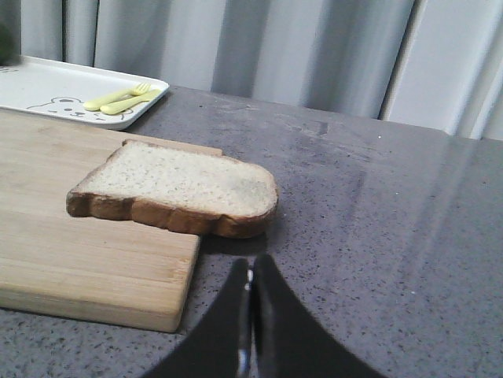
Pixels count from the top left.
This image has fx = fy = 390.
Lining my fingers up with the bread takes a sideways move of 5.5 cm to the left.
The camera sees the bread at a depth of 28.0 cm.
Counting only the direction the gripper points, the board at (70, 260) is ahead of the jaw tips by 8.8 cm.
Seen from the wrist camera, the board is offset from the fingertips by 10.3 cm to the left.
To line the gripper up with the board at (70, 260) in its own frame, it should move 10.3 cm to the left and 4.6 cm down.
